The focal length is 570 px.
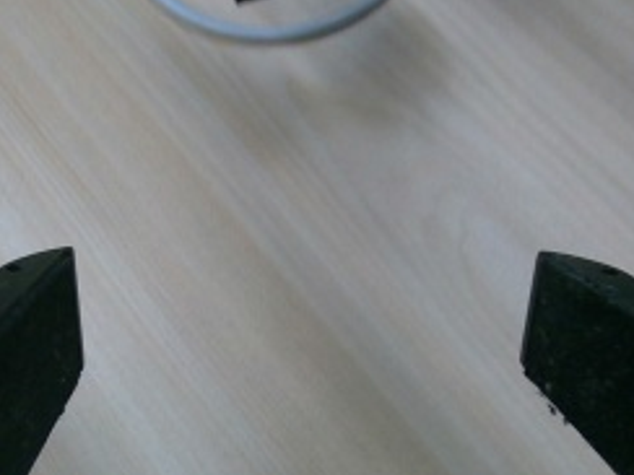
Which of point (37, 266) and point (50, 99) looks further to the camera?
point (50, 99)

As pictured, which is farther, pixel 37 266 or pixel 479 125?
pixel 479 125

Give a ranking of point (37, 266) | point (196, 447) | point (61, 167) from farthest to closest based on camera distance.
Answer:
1. point (61, 167)
2. point (196, 447)
3. point (37, 266)

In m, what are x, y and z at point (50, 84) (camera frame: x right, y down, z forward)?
(-0.113, -0.065, 0.229)

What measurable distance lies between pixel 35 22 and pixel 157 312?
0.141 metres

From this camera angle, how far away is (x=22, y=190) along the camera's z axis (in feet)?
0.719

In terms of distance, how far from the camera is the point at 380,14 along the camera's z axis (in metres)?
0.240

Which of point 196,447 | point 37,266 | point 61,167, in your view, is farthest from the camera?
point 61,167

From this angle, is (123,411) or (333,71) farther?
(333,71)

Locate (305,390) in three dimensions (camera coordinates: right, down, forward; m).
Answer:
(-0.005, 0.056, 0.207)

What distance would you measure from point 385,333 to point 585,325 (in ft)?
0.421

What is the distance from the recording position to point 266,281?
0.215 metres

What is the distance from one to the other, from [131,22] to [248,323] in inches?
5.46

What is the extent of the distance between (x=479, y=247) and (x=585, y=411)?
13.7 centimetres

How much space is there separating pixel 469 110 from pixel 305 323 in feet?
0.349

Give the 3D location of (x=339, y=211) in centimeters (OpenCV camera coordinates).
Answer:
(0.8, -1.0, 22.1)

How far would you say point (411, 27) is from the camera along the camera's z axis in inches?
9.39

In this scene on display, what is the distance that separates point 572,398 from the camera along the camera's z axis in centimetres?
9.0

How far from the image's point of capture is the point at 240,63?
0.765ft

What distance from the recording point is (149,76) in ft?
0.758

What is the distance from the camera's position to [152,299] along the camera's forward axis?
0.695 feet

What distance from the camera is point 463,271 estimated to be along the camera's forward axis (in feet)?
0.716

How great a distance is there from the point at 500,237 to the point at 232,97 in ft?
0.388
